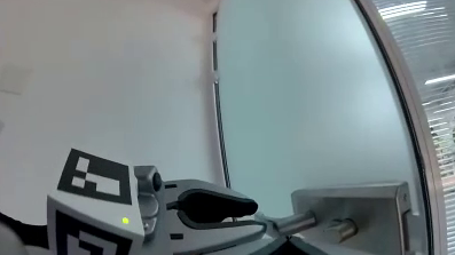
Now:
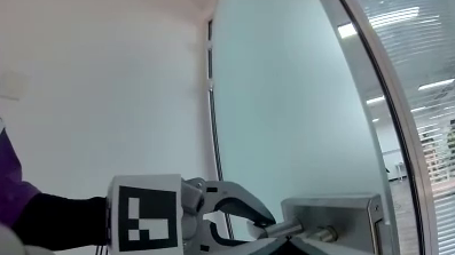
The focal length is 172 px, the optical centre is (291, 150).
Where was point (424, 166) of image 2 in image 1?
[435, 160]
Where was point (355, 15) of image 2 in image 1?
[364, 6]
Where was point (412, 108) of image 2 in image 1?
[422, 100]
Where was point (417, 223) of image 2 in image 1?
[426, 218]
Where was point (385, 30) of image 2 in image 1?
[393, 21]
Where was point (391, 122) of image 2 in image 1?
[401, 115]
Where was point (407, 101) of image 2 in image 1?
[418, 93]
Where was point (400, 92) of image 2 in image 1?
[411, 84]
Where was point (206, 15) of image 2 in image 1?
[211, 7]
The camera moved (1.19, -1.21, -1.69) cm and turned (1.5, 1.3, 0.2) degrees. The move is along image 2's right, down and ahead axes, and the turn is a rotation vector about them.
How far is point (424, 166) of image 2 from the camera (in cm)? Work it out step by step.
In image 1: (435, 160)
Lens distortion: too large to triangulate
Depth by eye: about 55.2 cm
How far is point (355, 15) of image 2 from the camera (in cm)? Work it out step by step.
In image 1: (364, 6)
Lens distortion: too large to triangulate
Depth by eye: about 69.3 cm
